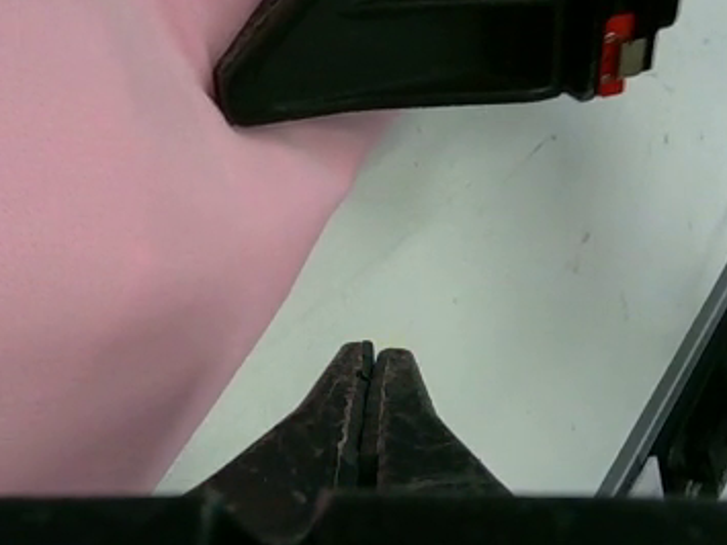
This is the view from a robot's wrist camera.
The depth of the surface at x=680, y=269 is 42.3 centimeters.
In the real scene, the surface at x=613, y=427 and the surface at x=562, y=87 are separated by 21.9 centimeters, point to point.
Checking the surface at x=562, y=87 against the surface at x=56, y=179, the farther from the camera turns out to be the surface at x=562, y=87.
The distance from the camera to the surface at x=238, y=146 comes out to 19.0 centimeters.
